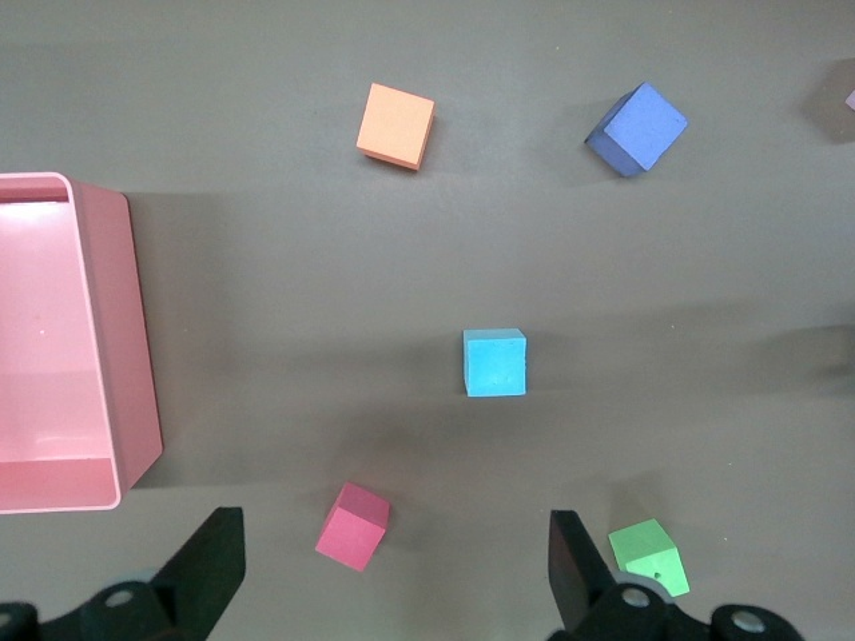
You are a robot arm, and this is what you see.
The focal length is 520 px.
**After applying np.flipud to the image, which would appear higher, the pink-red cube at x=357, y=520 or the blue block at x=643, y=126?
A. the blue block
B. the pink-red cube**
B

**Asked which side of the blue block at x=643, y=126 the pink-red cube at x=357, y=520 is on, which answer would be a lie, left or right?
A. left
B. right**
B

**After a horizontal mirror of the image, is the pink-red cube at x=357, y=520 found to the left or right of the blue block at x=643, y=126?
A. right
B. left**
A

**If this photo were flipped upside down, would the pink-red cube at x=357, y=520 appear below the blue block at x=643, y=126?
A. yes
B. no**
B

